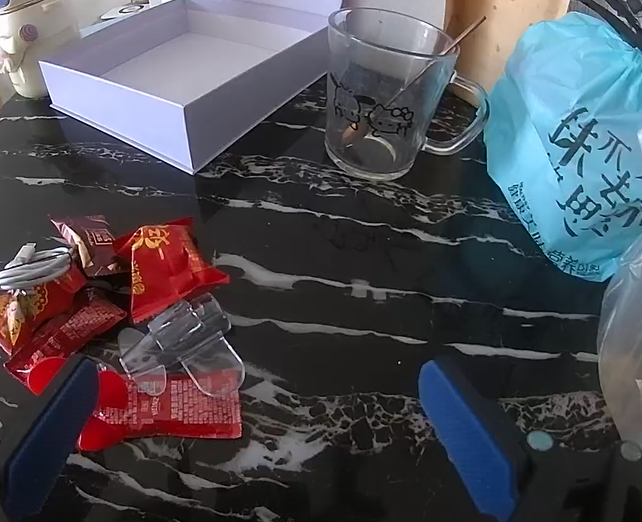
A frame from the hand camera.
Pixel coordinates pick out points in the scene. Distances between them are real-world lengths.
Please give distance of the point at (57, 446) from the point at (63, 92). Roughly is fine.
Answer: Approx. 35 centimetres.
Is the point at (176, 10) in excess of 70 centimetres from the lens? Answer yes or no.
Answer: No.
Is the point at (510, 372) set back farther from the camera than the point at (57, 446)? Answer yes or no.
Answer: Yes.
